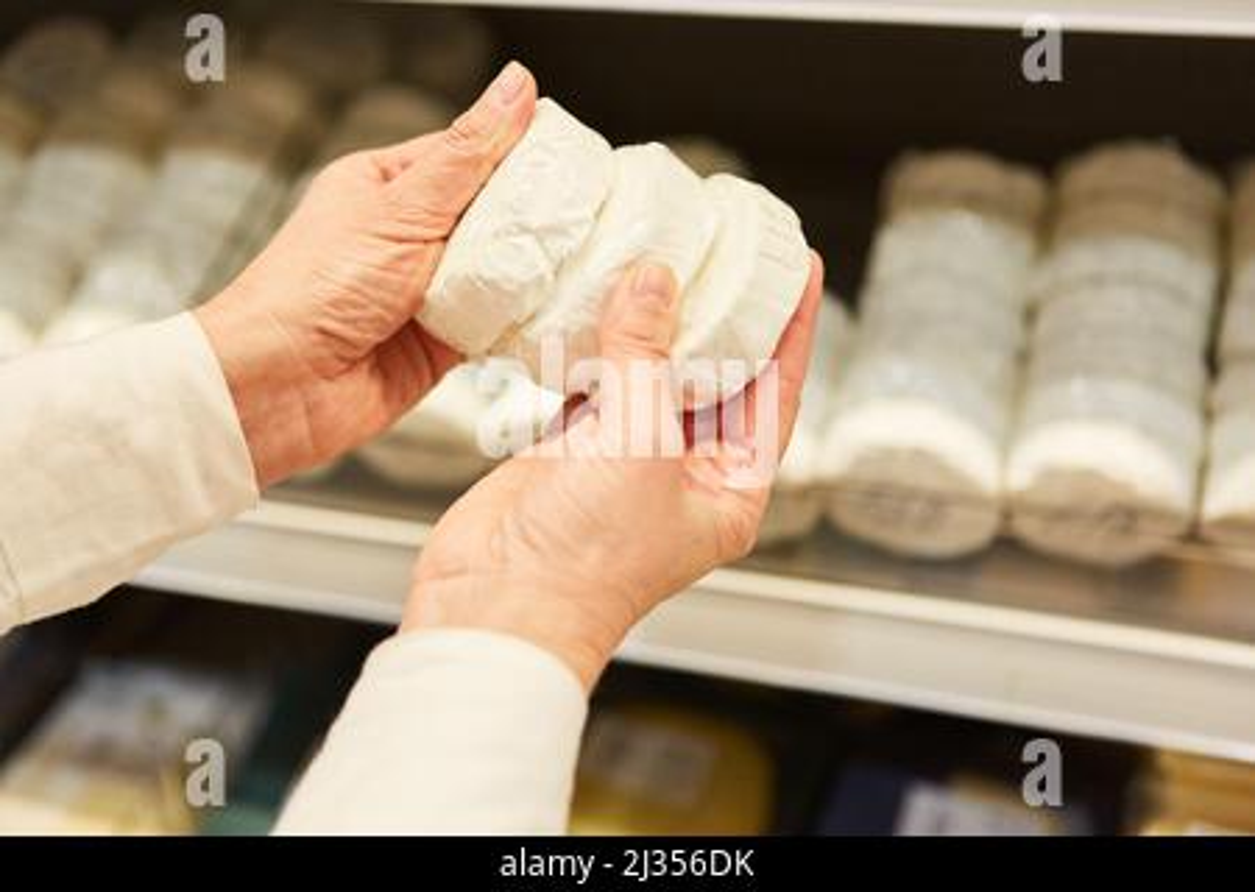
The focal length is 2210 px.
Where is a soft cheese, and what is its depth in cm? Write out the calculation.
Position in the image: (520, 232)
Opposite edges: (450, 344), (584, 126)
Span in pixels = √((584 − 450)² + (344 − 126)²) = 256 px
Real span ≈ 6.5 cm
Depth = focal length × real span ÷ span in pixels = 2210 × 6.5 ÷ 256 = 56.1 cm
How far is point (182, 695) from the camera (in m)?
0.835
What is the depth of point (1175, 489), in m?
0.630
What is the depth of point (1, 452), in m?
0.573
